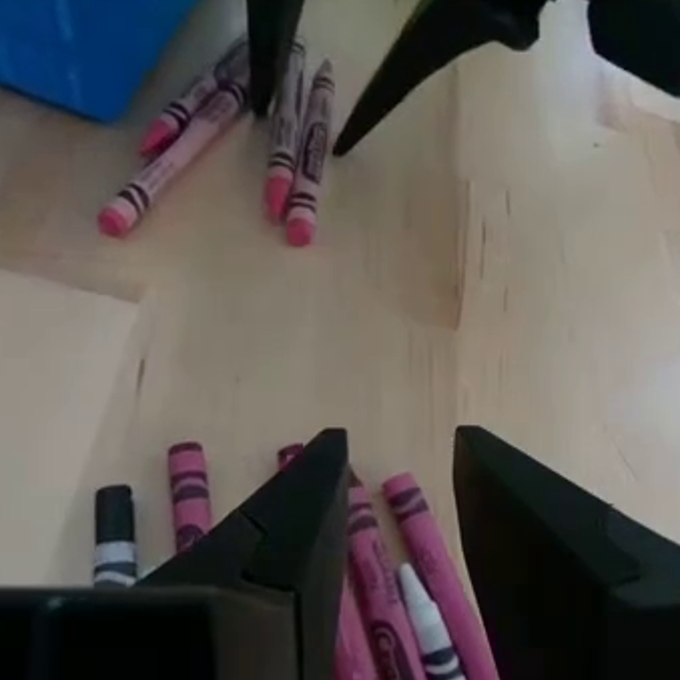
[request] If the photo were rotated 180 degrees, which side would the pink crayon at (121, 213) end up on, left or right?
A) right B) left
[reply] A)
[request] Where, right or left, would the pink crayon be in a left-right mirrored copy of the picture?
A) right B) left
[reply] A)
